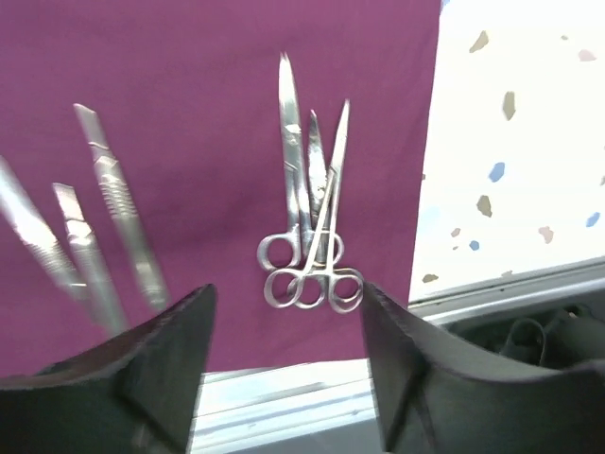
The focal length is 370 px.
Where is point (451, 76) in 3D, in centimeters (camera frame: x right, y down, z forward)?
(9.3, -10.0, 23.9)

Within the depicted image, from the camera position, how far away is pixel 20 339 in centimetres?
24.4

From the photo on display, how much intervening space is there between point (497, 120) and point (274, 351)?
230mm

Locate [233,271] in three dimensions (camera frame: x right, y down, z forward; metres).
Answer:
(-0.052, 0.029, 0.254)

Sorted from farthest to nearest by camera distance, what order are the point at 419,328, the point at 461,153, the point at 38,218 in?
the point at 461,153 → the point at 38,218 → the point at 419,328

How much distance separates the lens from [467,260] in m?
0.284

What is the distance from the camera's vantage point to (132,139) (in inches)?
8.62

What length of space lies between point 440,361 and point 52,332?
0.267 m

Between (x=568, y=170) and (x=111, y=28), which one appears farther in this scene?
(x=568, y=170)

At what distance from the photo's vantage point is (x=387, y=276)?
274mm

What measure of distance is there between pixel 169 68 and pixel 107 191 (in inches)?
3.28

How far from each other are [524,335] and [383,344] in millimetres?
252

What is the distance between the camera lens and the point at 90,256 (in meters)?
0.235

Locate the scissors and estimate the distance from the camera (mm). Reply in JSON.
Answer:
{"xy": [312, 256], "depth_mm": 258}

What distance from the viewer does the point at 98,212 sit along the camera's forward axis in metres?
0.228

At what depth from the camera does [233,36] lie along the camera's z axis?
0.211 meters

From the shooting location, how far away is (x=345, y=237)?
26.0cm

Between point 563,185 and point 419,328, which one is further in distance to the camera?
point 563,185

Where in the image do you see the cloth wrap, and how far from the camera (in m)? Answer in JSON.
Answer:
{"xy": [190, 77], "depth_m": 0.214}
